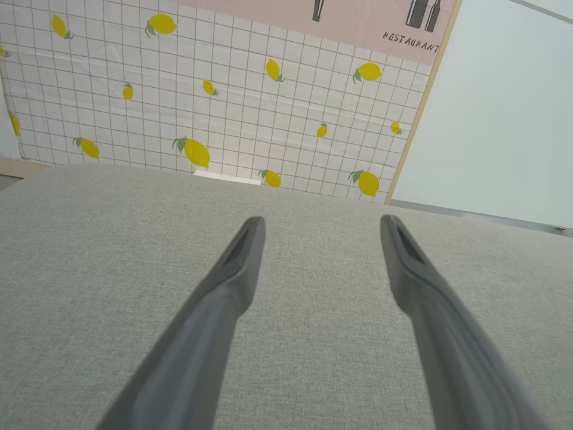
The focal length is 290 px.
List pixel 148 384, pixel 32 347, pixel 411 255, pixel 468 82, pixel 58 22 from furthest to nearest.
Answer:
pixel 468 82 > pixel 58 22 > pixel 32 347 > pixel 411 255 > pixel 148 384

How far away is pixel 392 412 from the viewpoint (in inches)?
8.07

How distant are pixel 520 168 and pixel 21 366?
1485 millimetres

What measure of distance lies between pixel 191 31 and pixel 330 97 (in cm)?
41.8

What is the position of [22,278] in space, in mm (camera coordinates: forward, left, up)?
(255, 221, -53)

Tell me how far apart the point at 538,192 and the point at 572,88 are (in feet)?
1.416

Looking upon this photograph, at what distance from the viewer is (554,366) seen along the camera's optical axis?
25.2cm

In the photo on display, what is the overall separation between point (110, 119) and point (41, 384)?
0.905 metres

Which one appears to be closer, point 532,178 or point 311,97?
point 311,97

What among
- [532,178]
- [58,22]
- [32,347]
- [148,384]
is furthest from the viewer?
[532,178]

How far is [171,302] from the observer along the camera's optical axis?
254mm

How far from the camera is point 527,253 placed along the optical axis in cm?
43.0

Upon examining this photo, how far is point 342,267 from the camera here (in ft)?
1.056

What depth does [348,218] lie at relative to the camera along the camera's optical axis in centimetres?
43.0

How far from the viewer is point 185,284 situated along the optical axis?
10.72 inches

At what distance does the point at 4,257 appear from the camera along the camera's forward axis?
0.273 meters

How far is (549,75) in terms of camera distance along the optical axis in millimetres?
924

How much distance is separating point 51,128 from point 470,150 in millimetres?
1452

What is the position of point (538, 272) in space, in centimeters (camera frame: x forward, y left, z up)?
(38.3, -36.0, -8.3)

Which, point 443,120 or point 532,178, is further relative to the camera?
point 532,178

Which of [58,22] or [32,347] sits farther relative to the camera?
[58,22]

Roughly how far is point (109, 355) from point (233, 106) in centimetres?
79.2

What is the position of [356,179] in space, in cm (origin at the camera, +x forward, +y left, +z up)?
(98.9, -24.0, 12.5)
